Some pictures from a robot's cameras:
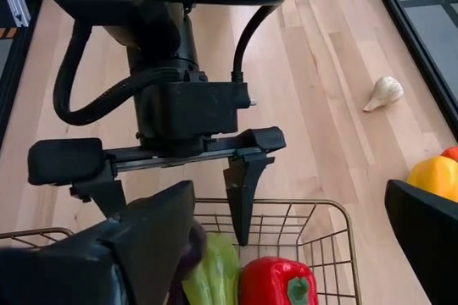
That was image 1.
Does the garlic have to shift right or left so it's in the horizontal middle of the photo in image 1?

Left.

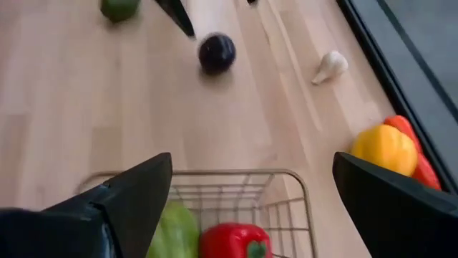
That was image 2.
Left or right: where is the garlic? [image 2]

Right.

